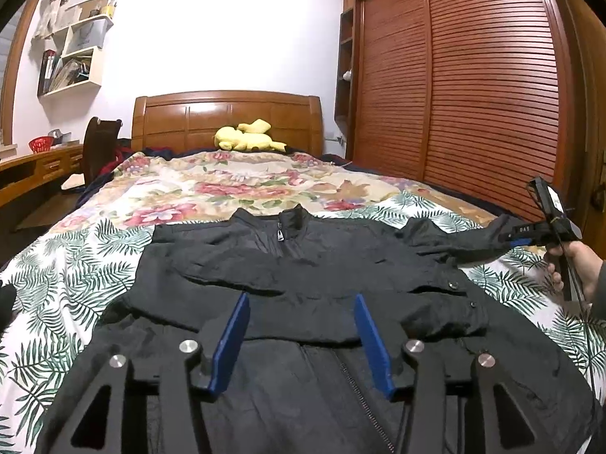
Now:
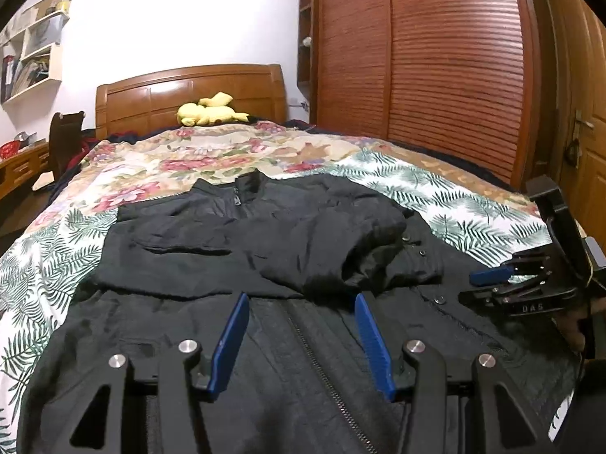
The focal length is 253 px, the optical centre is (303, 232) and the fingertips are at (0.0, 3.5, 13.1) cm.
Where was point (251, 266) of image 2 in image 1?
[301, 308]
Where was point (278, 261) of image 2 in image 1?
[327, 302]
